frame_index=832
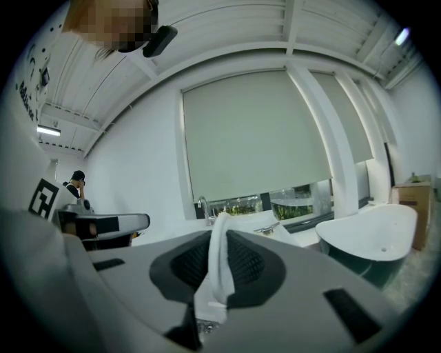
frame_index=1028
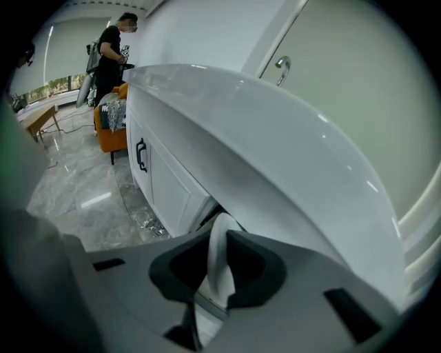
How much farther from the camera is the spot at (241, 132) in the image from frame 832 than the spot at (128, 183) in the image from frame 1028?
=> 0.268 m
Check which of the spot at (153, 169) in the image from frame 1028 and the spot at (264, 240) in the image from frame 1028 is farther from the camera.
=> the spot at (153, 169) in the image from frame 1028
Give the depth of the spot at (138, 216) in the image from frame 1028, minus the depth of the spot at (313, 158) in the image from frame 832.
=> -0.215 m
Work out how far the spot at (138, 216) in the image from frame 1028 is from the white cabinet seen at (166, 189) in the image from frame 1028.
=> 0.615 m
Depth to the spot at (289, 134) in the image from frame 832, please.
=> 0.905 m
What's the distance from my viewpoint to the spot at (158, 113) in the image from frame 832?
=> 1.057 m
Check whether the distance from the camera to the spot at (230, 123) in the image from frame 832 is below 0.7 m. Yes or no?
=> no
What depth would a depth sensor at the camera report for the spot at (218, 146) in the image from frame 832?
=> 1.062 m
